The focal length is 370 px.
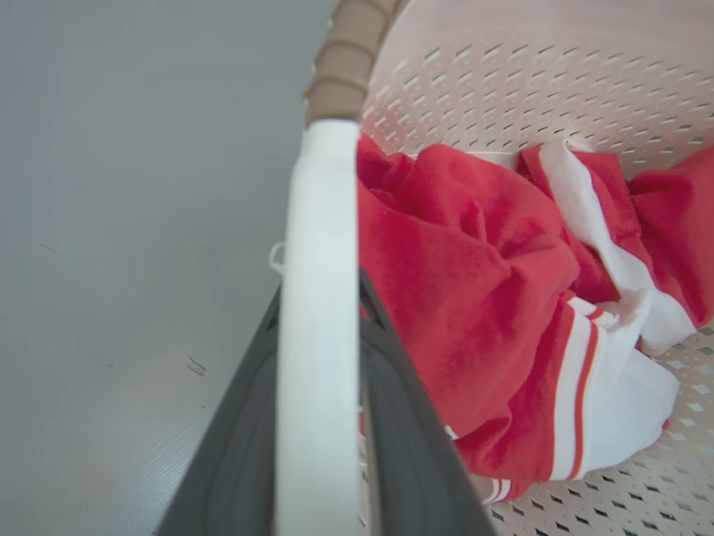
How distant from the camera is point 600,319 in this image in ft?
0.50

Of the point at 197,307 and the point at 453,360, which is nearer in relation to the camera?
the point at 453,360

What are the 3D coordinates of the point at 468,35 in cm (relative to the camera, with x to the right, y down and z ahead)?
(4.0, -8.3, 13.0)

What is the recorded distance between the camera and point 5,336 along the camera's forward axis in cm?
18.8

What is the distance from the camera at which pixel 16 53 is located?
200 mm

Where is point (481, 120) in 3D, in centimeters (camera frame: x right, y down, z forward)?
(5.8, -6.9, 17.4)

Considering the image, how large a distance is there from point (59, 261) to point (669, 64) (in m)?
0.32

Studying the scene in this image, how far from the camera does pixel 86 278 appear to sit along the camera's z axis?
0.20 metres

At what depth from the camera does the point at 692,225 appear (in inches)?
7.02

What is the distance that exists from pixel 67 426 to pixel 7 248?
0.11 m

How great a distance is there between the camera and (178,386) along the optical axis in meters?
0.21

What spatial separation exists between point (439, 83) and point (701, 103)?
125 mm

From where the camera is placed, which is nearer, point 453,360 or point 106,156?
point 453,360

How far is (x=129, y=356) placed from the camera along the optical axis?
0.21 meters

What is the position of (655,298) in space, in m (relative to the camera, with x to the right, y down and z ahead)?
(0.136, 0.014, 0.179)

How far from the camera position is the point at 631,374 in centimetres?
17.5

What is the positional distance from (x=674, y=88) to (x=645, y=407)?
0.477ft

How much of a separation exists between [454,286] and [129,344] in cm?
19.4

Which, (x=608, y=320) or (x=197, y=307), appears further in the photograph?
(x=197, y=307)

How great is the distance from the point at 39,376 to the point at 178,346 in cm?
8.1

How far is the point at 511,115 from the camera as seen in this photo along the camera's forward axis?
0.17 metres
